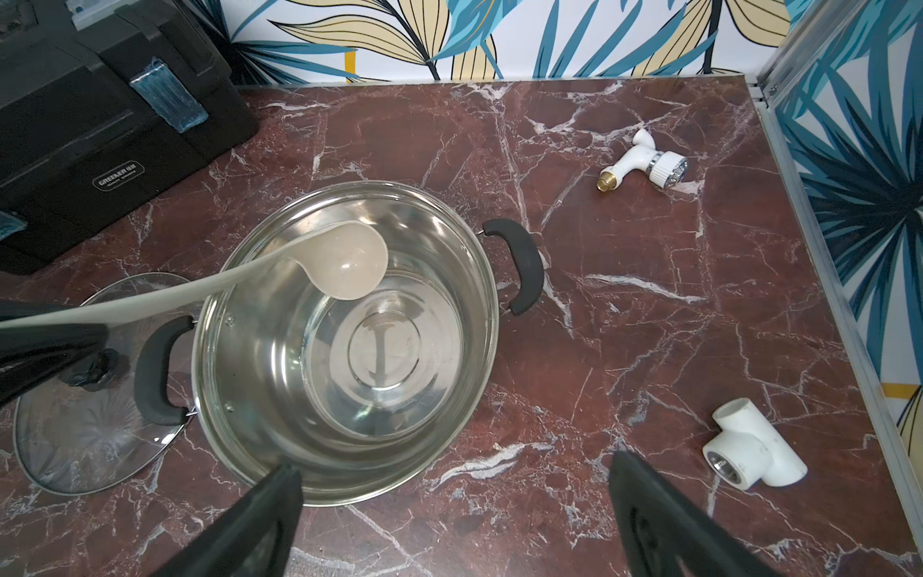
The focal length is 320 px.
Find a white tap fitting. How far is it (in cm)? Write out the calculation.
Pixel: (748, 453)
Edge pixels: (720, 476), (775, 430)
Size in the image = sqrt((775 - 720)^2 + (476 - 430)^2) = 72 px
Actual size ≈ 6.0 cm
Depth = focal length * actual size / size in the image = 320 * 6.0 / 72 = 26.7 cm
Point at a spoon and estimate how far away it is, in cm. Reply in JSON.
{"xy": [341, 253], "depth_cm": 32.6}
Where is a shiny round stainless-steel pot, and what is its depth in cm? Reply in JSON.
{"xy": [334, 387], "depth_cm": 36.7}
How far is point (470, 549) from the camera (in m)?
0.302
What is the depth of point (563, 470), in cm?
31.9
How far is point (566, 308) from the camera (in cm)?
37.9
